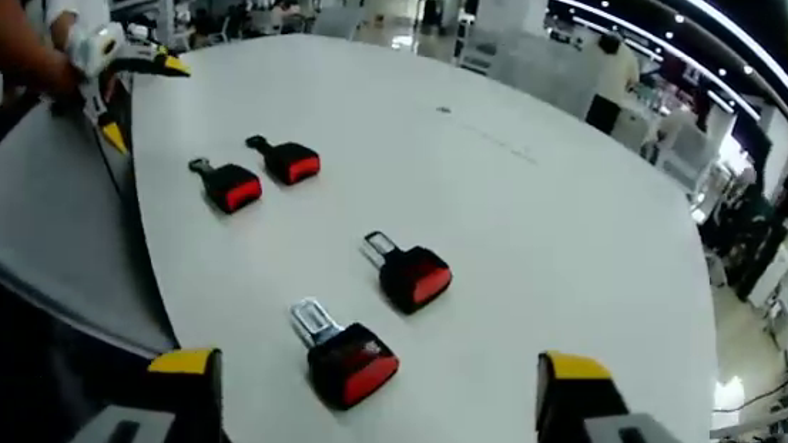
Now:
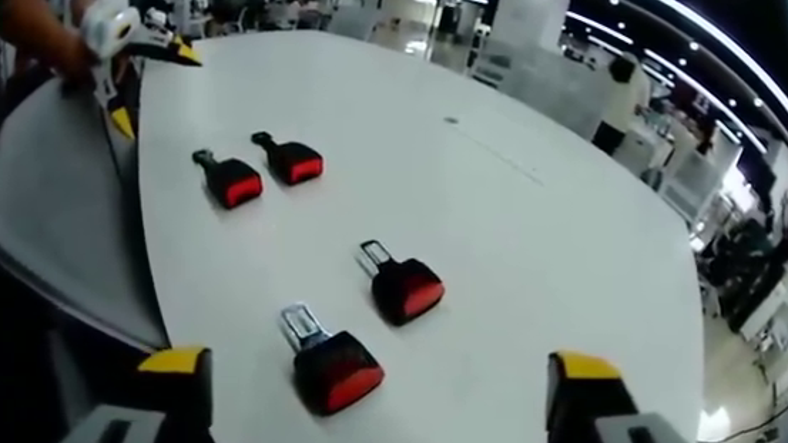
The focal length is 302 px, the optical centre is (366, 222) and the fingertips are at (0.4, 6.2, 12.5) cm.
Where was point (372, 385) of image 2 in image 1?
[387, 375]
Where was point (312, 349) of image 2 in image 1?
[325, 344]
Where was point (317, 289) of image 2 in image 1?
[324, 284]
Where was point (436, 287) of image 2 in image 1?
[444, 272]
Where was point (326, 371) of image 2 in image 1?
[340, 364]
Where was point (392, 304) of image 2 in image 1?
[401, 292]
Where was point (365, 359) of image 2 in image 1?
[379, 350]
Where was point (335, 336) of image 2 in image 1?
[347, 329]
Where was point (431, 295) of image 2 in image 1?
[439, 281]
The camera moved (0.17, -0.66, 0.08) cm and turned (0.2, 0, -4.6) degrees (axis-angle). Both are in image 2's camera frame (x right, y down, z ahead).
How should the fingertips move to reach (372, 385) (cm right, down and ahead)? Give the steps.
Match in image 1: (387, 375)
Lens distortion: too large to triangulate
Depth by eye ≈ 18.5 cm
Right of the camera ≈ 0.4 cm
Down from the camera ≈ 11.2 cm
Offset = (right, down, depth) - fingertips = (0.4, 11.2, 18.5) - (0.4, 6.2, 12.5) = (0.0, 5.0, 6.0) cm
Between the fingers? no
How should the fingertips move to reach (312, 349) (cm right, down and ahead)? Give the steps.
Match in image 1: (325, 344)
Lens distortion: small
With the camera's turn undone = (325, 344) rotated by (-0.2, 0, 4.6) degrees = (315, 342)
Parallax in y = 342 - 349 = -7 px, too small to triangulate
Depth by eye ≈ 19.0 cm
Right of the camera ≈ -3.6 cm
Down from the camera ≈ 8.7 cm
Offset = (right, down, depth) - fingertips = (-3.6, 8.7, 19.0) - (0.4, 6.2, 12.5) = (-4.0, 2.5, 6.5) cm
Between the fingers? no
